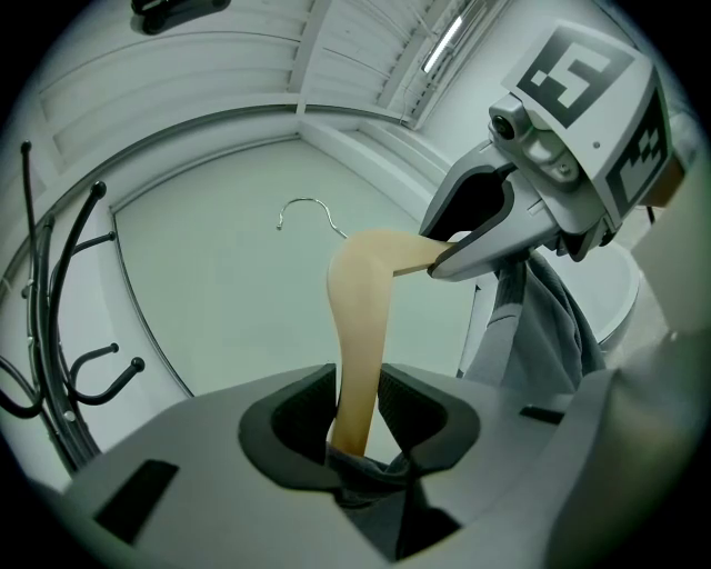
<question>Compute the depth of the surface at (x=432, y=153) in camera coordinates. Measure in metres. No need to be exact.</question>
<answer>Roughly 2.23 metres</answer>
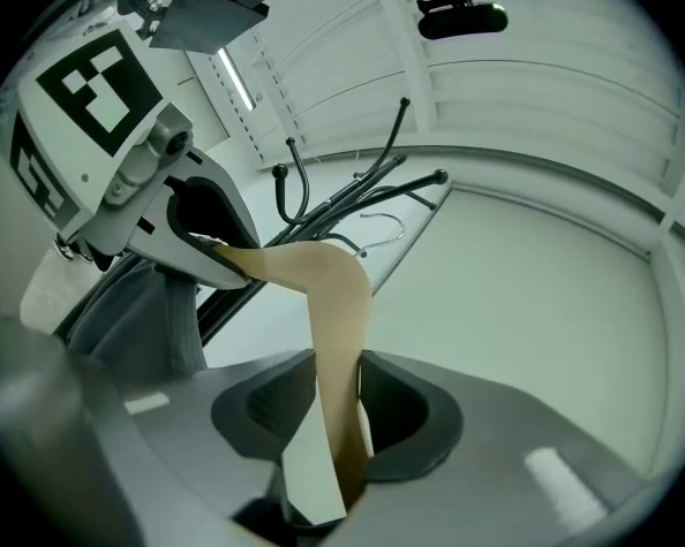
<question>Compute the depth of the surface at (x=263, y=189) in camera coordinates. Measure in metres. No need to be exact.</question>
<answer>Roughly 2.38 metres</answer>
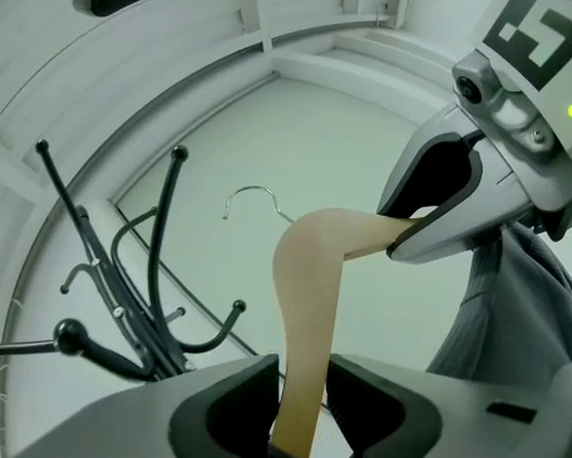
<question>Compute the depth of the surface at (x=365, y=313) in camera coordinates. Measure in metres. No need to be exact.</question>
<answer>Roughly 0.60 metres</answer>
